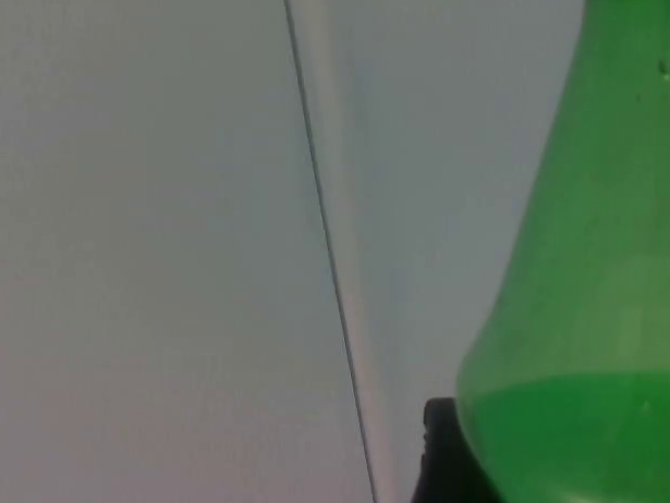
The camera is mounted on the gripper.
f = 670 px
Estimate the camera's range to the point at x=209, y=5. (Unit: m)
0.272 m

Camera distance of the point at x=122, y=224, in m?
0.269 m

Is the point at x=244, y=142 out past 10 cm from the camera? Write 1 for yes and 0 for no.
1

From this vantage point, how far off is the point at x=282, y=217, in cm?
31.1 cm

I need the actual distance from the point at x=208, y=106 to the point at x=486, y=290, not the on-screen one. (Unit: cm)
20.1 cm

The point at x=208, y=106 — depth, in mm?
280 mm

